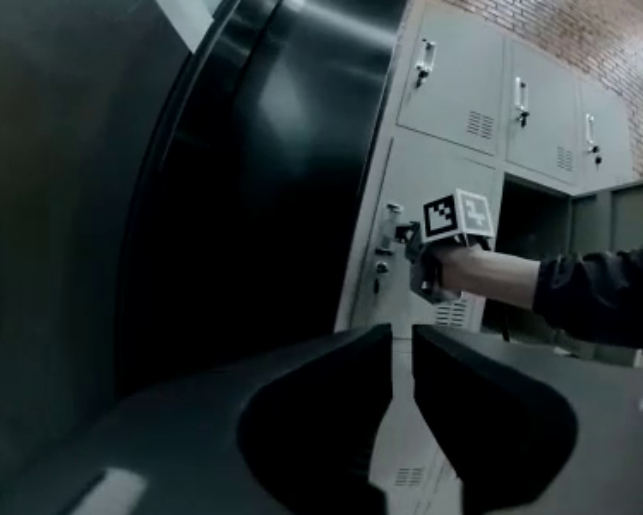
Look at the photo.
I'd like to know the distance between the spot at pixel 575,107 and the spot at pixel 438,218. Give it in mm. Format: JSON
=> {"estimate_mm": 714}
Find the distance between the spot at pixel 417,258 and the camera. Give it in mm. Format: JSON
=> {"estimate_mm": 357}
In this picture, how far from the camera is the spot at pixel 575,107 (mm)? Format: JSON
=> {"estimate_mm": 440}
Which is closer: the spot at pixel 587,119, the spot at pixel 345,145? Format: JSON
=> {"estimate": "spot at pixel 345,145"}
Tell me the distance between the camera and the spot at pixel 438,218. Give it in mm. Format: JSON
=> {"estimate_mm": 322}
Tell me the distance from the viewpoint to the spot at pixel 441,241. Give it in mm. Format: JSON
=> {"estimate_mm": 322}
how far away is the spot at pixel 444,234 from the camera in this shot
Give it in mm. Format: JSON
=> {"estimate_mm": 311}
